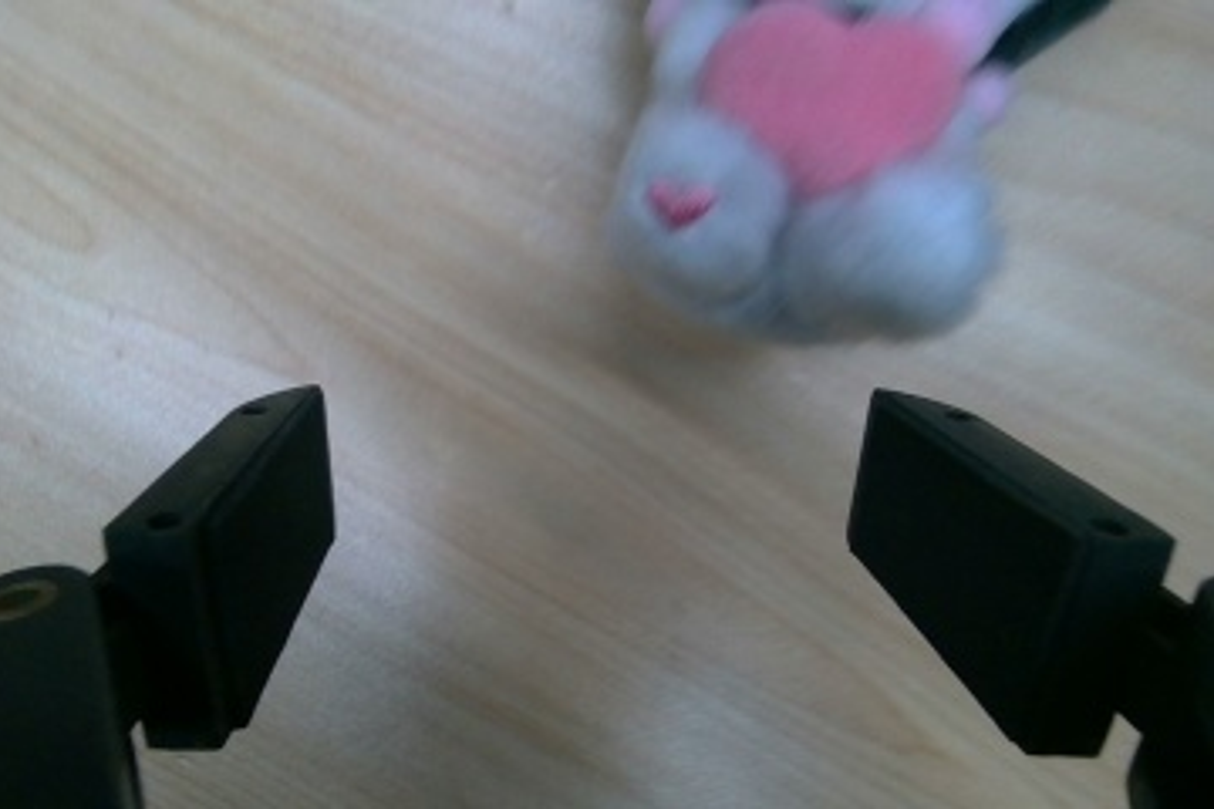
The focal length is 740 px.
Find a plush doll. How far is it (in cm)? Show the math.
Position in the image: (804, 217)
Endpoints: (622, 170), (983, 170)
Apparent size = 983 - 622 = 361 px
Actual size ≈ 4.3 cm
Depth = focal length * actual size / apparent size = 740 * 4.3 / 361 = 8.8 cm
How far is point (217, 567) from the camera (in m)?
0.067
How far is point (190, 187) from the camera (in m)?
0.142
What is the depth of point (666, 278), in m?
0.102
